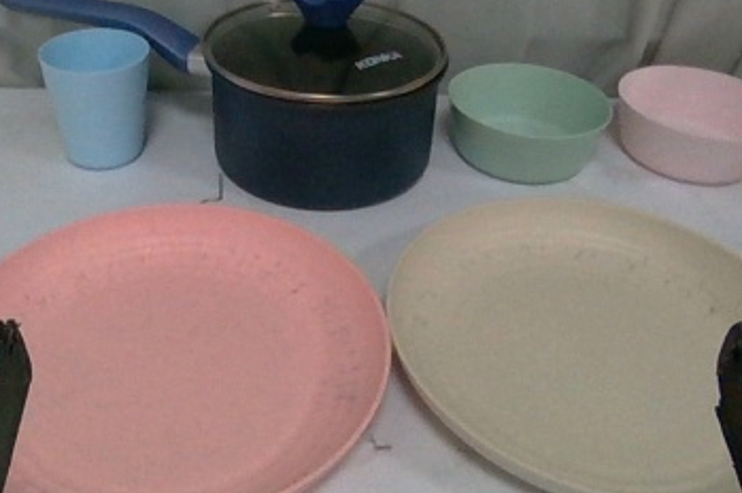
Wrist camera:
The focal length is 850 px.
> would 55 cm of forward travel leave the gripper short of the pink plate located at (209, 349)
No
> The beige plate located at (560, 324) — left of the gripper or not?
No
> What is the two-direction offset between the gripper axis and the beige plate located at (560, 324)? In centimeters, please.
14.9 cm to the right / 25.1 cm down
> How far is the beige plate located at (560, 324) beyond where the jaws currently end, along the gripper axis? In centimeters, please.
Around 28.3 cm
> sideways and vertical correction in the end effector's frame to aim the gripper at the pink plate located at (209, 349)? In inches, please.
1.8 in to the left / 9.9 in down
